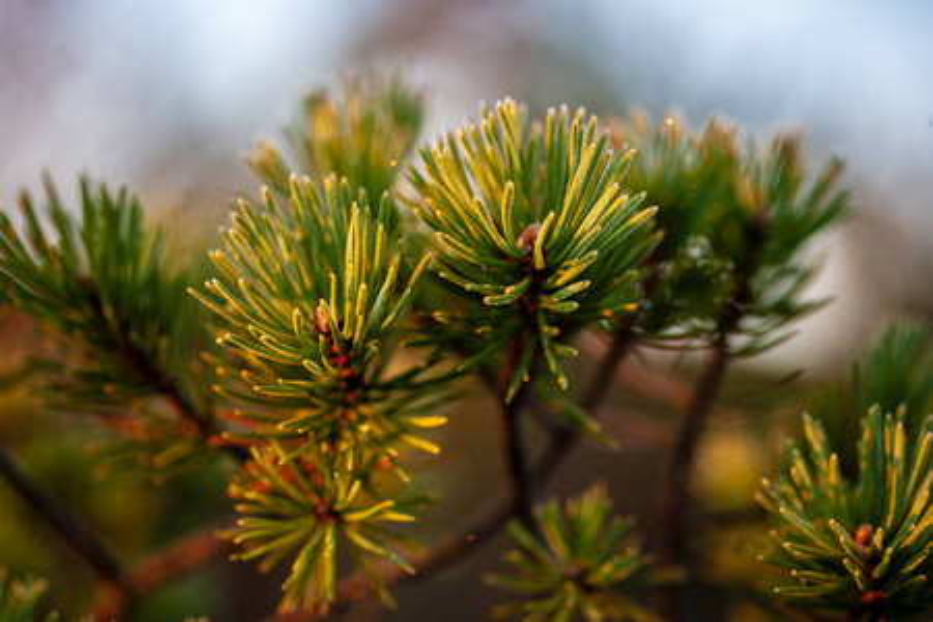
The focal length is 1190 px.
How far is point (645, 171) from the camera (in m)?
0.39
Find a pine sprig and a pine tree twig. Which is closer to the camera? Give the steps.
Pine sprig: pixel (531, 231), depth: about 31.0 cm
Pine tree twig: pixel (517, 432), depth: about 36.9 cm
Depths: 31.0 < 36.9
Closer: pine sprig
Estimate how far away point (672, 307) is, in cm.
37.3
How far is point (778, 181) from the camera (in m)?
0.41
